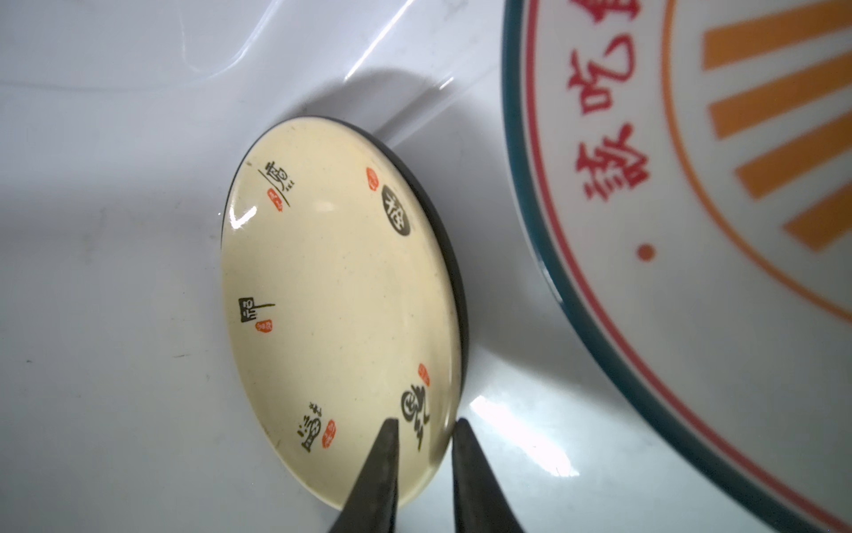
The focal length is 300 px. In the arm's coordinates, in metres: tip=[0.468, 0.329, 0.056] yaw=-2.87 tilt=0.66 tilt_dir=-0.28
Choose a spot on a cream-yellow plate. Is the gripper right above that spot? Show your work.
Cream-yellow plate: at (341, 312)
Where the gripper would land: (429, 424)
Error right in the image ≈ -0.057 m
Error up in the image ≈ 0.023 m
Image right, in the arm's axes = (cos(yaw), sin(yaw)) = (cos(-2.87), sin(-2.87)) = (-0.963, -0.268)
Image up, in the arm's axes = (-sin(yaw), cos(yaw)) = (0.268, -0.963)
Move = error right · image right + error up · image up = -0.057 · (-0.963, -0.268) + 0.023 · (0.268, -0.963) = (0.061, -0.007) m
New position = tip + move = (0.468, 0.329) + (0.061, -0.007) = (0.529, 0.322) m
Distance to move = √(0.061² + (-0.007)²) = 0.061 m
Lined up (within 0.02 m)? 0.061 ≥ 0.02, so no
